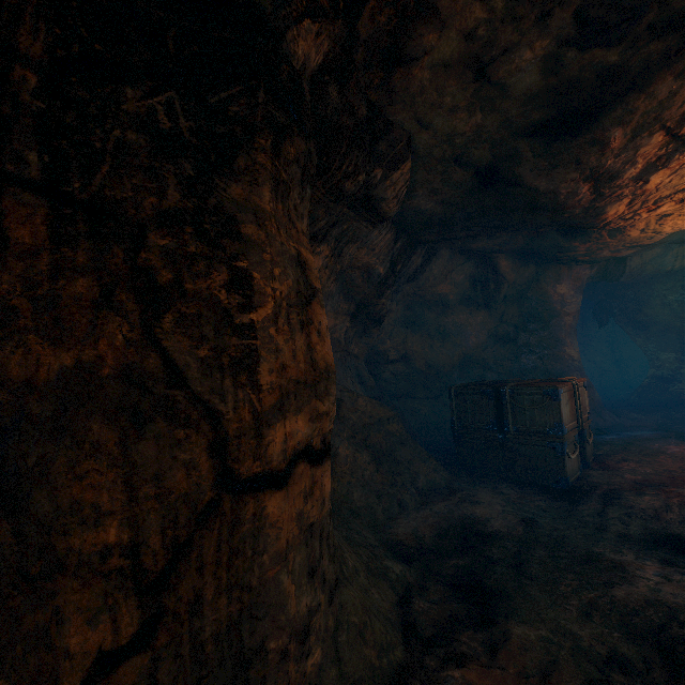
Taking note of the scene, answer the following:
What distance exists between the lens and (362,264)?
6.91 m

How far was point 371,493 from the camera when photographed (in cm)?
513

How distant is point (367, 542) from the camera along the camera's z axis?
412cm

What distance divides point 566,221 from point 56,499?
7377 mm

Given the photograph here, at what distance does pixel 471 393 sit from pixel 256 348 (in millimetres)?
6033

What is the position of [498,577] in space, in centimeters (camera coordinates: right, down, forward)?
(158, 239, 348)

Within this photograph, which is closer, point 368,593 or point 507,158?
point 368,593

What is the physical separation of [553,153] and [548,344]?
24.3 ft

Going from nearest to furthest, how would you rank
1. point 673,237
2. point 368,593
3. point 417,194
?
point 368,593 < point 417,194 < point 673,237

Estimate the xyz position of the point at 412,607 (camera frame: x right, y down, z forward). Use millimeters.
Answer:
(630, 2381, 3078)

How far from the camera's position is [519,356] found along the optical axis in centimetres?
1121

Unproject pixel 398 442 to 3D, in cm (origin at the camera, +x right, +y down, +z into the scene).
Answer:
(106, 189, 646)

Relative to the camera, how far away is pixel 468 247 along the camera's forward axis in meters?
9.00

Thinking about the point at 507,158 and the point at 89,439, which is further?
the point at 507,158

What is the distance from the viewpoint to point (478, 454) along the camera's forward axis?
269 inches

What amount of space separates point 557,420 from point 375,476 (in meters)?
3.29

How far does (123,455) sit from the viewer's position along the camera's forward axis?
156 centimetres

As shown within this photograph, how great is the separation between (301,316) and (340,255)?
3.68 m

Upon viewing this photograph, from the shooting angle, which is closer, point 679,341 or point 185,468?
point 185,468

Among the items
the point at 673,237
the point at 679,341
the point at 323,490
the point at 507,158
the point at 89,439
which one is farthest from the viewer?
the point at 679,341

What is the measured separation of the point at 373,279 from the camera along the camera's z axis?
293 inches

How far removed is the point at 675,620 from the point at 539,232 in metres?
7.45

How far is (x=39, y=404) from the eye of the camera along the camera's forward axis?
1650mm
